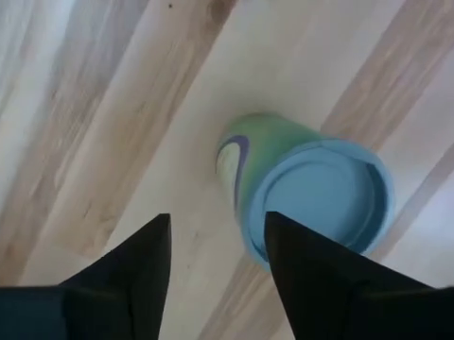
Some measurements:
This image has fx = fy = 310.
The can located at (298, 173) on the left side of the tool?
No.
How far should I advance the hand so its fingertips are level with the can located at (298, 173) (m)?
0.022 meters.
